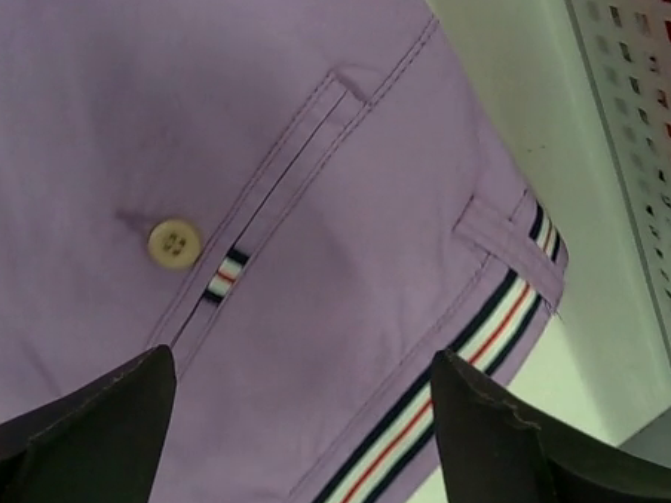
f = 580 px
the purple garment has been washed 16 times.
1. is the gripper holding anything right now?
no, the jaws are open with nothing gripped between them
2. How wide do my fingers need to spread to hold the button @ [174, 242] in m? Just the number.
0.016
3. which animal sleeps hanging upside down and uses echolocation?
a bat
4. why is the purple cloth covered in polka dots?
it isn't, it's plain with some striped trim
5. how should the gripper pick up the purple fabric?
pinch a fold gently, without snagging stitches
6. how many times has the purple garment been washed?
16 times
